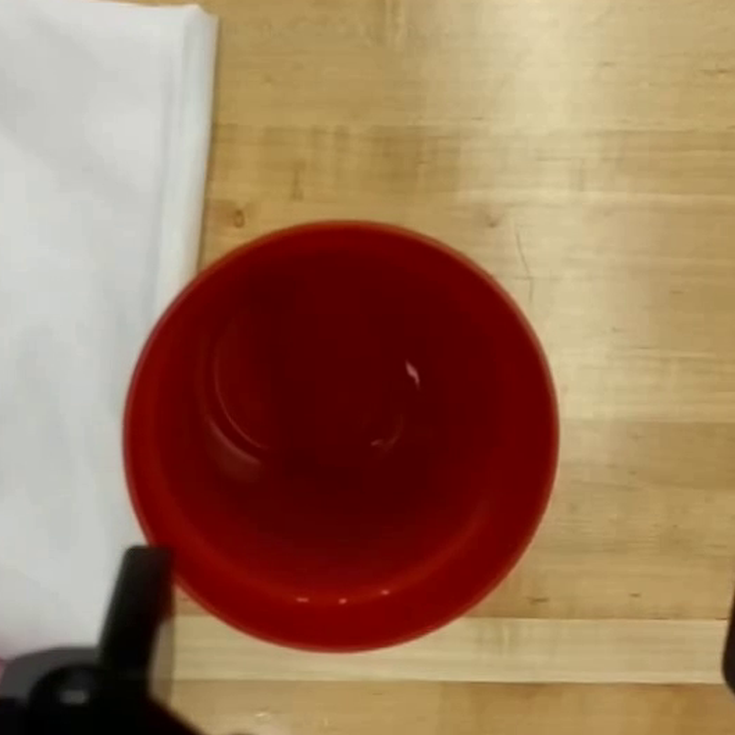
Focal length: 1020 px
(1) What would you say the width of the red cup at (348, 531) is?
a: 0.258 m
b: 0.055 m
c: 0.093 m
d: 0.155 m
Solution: c
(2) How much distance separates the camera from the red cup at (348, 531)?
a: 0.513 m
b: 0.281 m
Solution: b
